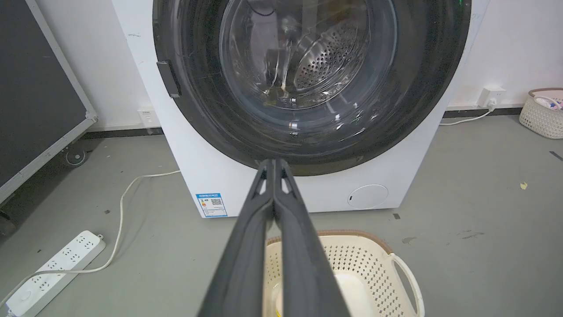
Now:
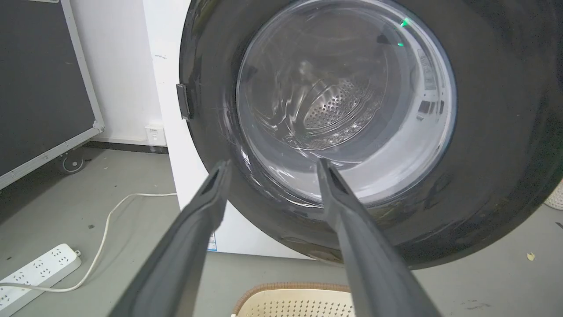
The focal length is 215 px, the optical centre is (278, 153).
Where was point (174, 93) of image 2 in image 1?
[157, 72]
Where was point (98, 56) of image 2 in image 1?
[73, 43]
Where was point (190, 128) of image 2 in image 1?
[179, 105]
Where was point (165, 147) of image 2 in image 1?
[160, 127]
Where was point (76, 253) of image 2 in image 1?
[99, 237]
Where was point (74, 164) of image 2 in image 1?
[76, 157]
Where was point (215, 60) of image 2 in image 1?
[190, 29]
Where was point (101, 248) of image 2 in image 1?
[121, 229]
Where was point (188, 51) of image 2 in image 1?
[161, 24]
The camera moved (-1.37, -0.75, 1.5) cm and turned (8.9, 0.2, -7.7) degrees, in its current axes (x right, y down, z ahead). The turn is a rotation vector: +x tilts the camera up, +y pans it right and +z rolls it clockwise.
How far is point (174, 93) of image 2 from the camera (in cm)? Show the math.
Same point in image 1: (157, 72)
Lens distortion: small
Without the rotation = (157, 72) rotated by (-8.9, -0.2, 7.7) degrees = (171, 94)
Disparity in x = 171 - 174 = -3 px, too small to triangulate
Depth by eye ≈ 37.9 cm
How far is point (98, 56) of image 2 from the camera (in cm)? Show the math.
Same point in image 1: (73, 43)
Lens distortion: too large to triangulate
Depth by eye ≈ 88.2 cm
